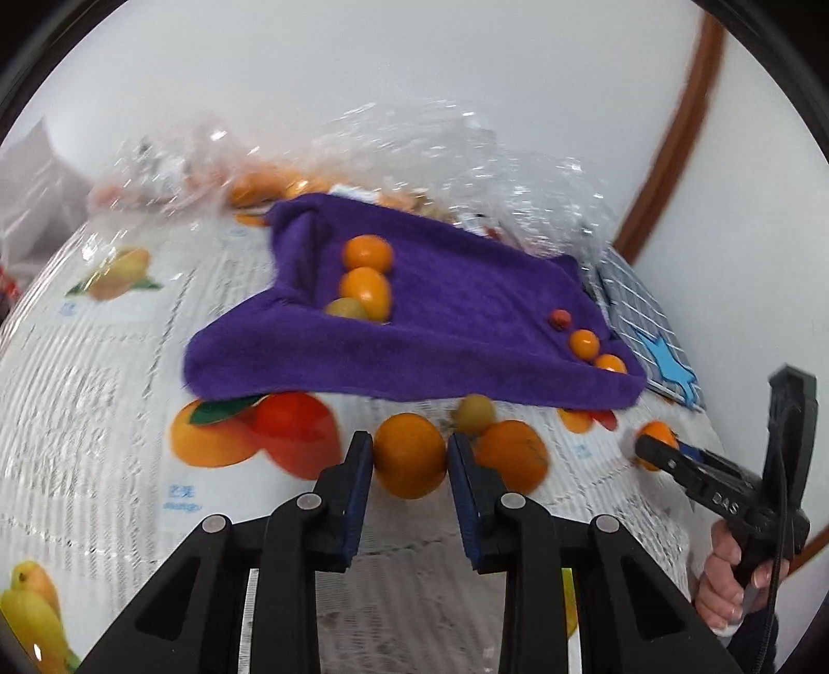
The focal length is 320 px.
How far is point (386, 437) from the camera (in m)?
0.116
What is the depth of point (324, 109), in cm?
31.9
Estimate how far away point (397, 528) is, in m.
0.126
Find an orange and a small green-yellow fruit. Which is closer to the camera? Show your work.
Orange: pixel (410, 454), depth ~ 11.1 cm
Small green-yellow fruit: pixel (474, 412), depth ~ 16.9 cm
Comparison: 11.1 < 16.9
Answer: orange
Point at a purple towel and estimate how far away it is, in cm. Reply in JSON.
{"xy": [467, 322], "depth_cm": 25.7}
